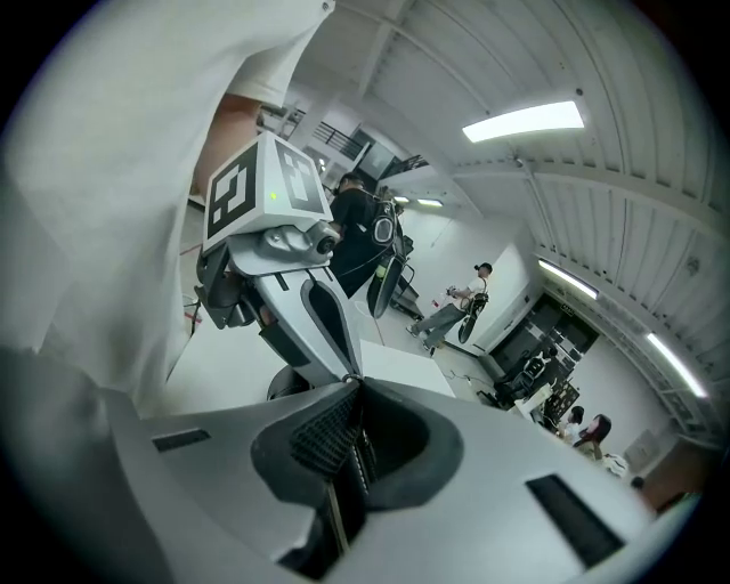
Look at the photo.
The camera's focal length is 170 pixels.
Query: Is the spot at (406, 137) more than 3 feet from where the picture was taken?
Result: yes
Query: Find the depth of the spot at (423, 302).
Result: approx. 12.1 feet
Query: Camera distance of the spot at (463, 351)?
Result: approx. 12.1 feet
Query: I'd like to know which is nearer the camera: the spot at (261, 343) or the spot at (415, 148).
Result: the spot at (261, 343)
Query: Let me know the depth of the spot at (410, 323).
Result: approx. 10.6 feet
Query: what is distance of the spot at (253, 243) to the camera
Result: approx. 0.3 feet
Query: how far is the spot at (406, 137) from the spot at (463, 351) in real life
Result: approx. 15.1 feet
